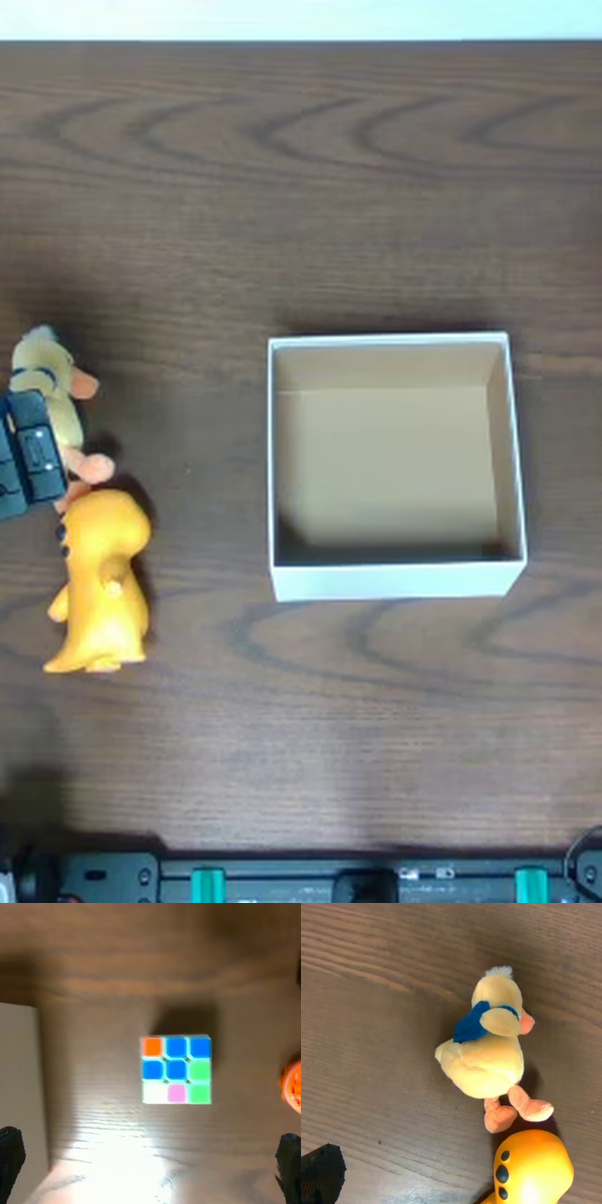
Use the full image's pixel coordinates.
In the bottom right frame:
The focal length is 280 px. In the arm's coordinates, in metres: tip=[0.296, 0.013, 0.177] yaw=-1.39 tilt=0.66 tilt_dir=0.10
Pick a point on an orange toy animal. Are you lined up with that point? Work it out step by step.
Orange toy animal: pixel (530, 1175)
Spot straight below the gripper: (459, 1132)
Gap right in the image ~ 0.055 m
Gap up in the image ~ -0.029 m
Image right, in the arm's axes = (cos(yaw), sin(yaw)) = (cos(-1.39), sin(-1.39)) = (0.180, -0.984)
Image up, in the arm's axes = (-sin(yaw), cos(yaw)) = (0.984, 0.180)
Move = gap right * image right + gap up * image up = 0.055 * (0.180, -0.984) + (-0.029) * (0.984, 0.180) = (-0.019, -0.059) m
New position = tip + move = (0.296, 0.013) + (-0.019, -0.059) = (0.277, -0.046) m
Distance to move = sqrt((-0.019)**2 + (-0.059)**2) = 0.062 m
Lined up (within 0.02 m)? 0.062 >= 0.02, so no
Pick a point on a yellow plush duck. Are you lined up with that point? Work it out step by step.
Yellow plush duck: pixel (484, 1051)
Spot straight below the gripper: (459, 1132)
Gap right in the image ~ 0.018 m
Gap up in the image ~ 0.066 m
Image right, in the arm's axes = (cos(yaw), sin(yaw)) = (cos(-1.39), sin(-1.39)) = (0.180, -0.984)
Image up, in the arm's axes = (-sin(yaw), cos(yaw)) = (0.984, 0.180)
Move = gap right * image right + gap up * image up = 0.018 * (0.180, -0.984) + 0.066 * (0.984, 0.180) = (0.068, -0.006) m
New position = tip + move = (0.296, 0.013) + (0.068, -0.006) = (0.364, 0.007) m
Distance to move = sqrt(0.068**2 + (-0.006)**2) = 0.068 m
Lined up (within 0.02 m)? 0.068 >= 0.02, so no
